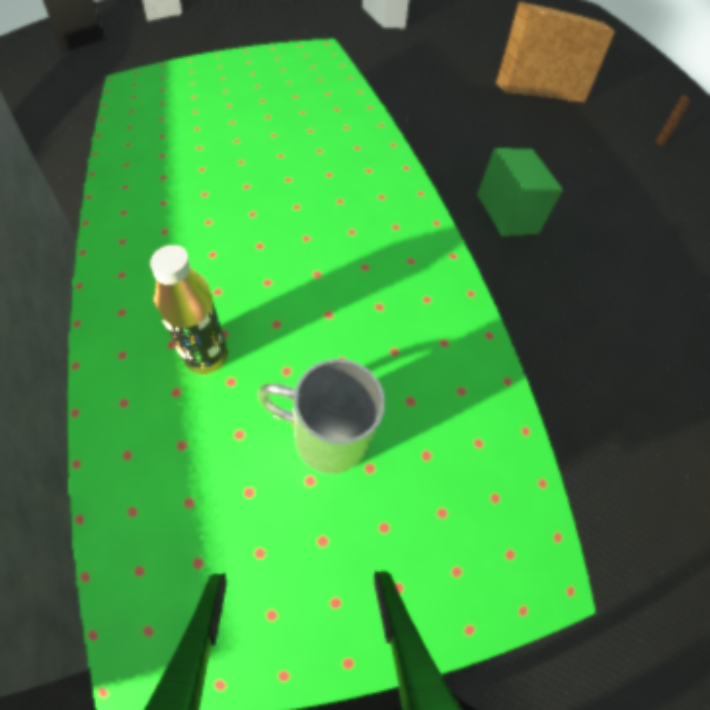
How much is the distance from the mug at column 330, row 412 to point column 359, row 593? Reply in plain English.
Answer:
About 179 mm, straight-line.
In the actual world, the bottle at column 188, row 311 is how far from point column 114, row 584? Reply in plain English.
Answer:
It's about 268 mm.
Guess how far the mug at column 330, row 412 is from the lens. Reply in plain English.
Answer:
Somewhere near 455 mm.
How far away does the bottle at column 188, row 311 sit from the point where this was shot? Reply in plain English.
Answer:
Maybe 365 mm.
